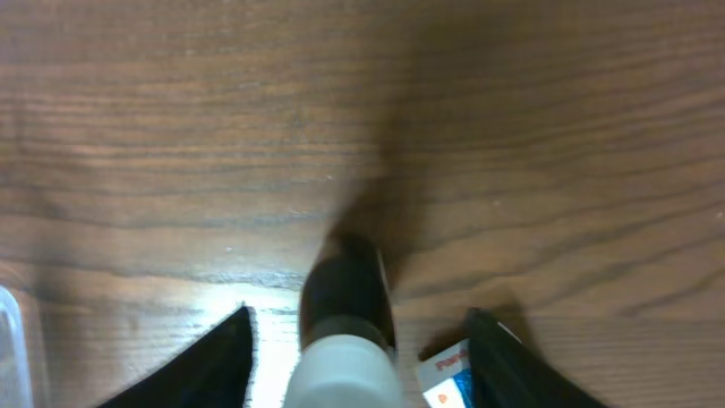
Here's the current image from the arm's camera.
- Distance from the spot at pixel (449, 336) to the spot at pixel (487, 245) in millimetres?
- 53mm
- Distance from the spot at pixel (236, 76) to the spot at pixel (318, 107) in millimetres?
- 43mm
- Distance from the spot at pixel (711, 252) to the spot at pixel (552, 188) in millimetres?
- 92mm
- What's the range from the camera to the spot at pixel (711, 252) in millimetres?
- 191mm
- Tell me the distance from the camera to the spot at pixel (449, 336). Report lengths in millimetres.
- 196mm
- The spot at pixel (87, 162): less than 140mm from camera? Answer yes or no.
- no
